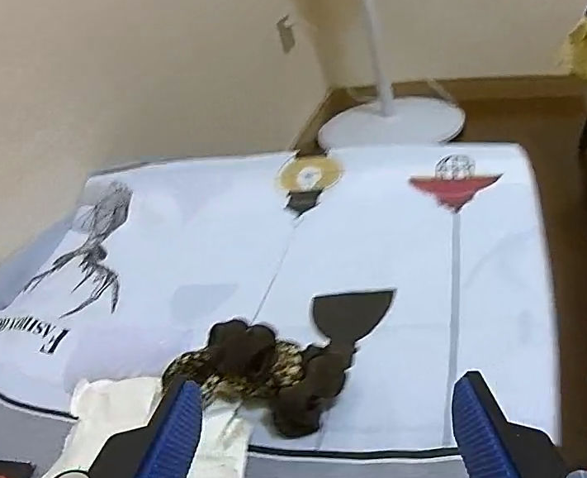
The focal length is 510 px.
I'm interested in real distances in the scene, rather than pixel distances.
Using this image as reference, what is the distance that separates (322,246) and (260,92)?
774mm

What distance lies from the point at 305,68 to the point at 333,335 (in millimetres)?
1156

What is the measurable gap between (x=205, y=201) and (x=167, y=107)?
330 millimetres

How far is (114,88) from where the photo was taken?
2.062 ft

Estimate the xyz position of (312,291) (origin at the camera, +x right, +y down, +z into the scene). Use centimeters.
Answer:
(1.3, 3.6, 34.8)

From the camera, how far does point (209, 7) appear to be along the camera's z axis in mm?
868

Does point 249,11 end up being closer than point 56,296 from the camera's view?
No

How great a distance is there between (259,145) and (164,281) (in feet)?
2.319

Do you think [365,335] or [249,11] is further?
[249,11]

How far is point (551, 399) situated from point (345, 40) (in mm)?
1372

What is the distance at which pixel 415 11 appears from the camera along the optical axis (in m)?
1.313

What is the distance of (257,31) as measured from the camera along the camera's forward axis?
3.500ft

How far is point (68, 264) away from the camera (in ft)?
1.550

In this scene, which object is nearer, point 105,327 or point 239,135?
point 105,327

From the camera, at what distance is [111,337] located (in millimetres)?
361

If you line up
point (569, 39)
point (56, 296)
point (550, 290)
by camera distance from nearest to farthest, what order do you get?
point (550, 290)
point (56, 296)
point (569, 39)

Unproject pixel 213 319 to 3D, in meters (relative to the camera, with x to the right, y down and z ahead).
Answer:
(-0.057, 0.057, 0.354)

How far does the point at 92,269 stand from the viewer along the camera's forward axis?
44.7cm

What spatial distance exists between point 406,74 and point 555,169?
0.557m

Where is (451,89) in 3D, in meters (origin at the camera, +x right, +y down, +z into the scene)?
(0.460, -0.445, 1.406)

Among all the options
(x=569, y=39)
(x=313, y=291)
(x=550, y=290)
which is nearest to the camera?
(x=550, y=290)

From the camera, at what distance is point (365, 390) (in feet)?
0.868

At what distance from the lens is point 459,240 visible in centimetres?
34.6
